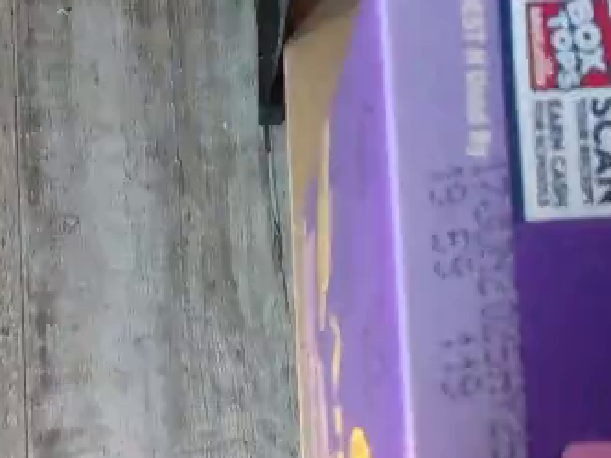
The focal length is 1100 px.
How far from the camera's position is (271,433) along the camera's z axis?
1.250 feet

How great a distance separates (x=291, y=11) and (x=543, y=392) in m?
0.227

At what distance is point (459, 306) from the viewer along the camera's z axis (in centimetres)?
11.4

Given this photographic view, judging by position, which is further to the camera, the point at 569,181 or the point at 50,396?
the point at 50,396

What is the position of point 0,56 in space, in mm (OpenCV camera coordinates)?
(-106, -60, 390)

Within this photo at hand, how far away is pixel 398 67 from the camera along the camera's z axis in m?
0.117

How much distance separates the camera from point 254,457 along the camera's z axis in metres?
0.379

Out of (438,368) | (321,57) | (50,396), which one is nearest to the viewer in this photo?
(438,368)

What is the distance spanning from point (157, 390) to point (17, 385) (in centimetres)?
4.7

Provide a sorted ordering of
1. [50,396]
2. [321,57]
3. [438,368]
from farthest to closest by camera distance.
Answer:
[50,396], [321,57], [438,368]

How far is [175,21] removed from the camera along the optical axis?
0.397 metres

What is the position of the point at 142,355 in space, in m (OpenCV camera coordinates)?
(-0.056, 0.044, 0.380)

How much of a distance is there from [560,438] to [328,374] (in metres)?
0.079

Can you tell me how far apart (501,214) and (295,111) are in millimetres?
209

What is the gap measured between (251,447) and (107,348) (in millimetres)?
60

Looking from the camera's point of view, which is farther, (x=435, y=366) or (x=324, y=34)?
(x=324, y=34)

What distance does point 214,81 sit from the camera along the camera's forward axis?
0.396m

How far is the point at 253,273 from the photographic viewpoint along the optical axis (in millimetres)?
388

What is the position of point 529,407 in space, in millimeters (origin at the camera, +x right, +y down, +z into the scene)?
(23, 18, 113)

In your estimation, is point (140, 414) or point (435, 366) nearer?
point (435, 366)

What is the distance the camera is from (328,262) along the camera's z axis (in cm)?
18.7

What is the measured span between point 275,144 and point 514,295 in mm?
285

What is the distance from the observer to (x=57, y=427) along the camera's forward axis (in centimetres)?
37.4
